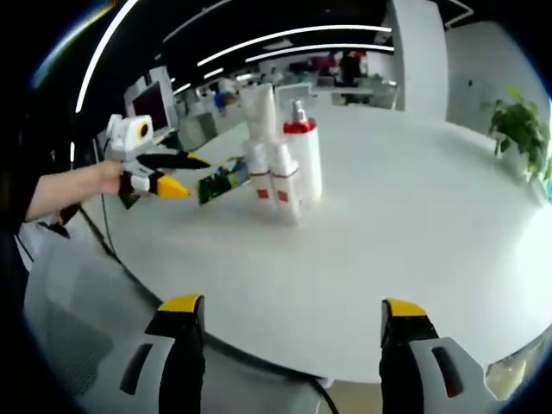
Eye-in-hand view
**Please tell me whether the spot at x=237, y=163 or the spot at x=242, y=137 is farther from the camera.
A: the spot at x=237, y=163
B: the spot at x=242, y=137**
B

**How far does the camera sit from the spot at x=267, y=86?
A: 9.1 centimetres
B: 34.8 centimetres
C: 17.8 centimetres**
C

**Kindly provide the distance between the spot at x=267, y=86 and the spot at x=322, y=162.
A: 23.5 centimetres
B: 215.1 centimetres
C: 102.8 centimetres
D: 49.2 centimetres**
A

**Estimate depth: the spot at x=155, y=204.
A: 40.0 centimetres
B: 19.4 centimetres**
A

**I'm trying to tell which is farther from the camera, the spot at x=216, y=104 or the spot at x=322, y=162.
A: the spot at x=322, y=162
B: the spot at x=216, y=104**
B

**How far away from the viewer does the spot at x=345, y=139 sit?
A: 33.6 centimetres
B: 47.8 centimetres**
B

